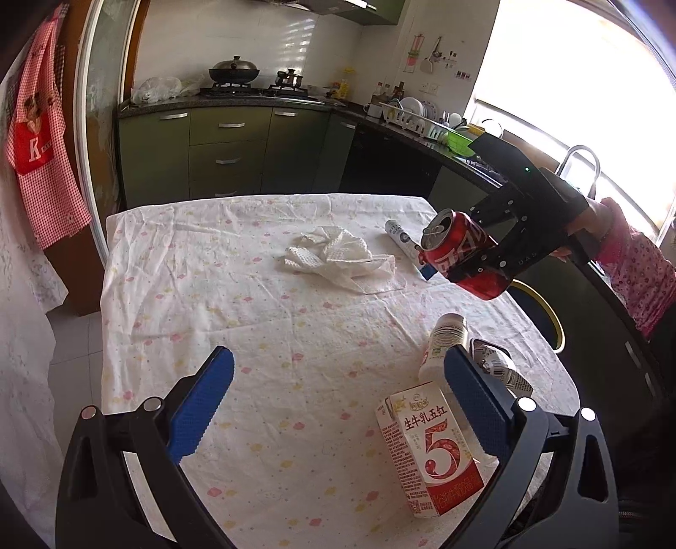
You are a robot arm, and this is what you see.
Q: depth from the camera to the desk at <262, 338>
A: 23.8 cm
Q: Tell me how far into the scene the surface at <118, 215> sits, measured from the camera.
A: 27.7 cm
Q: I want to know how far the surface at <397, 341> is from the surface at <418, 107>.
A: 157.6 cm
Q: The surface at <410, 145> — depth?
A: 105.1 cm
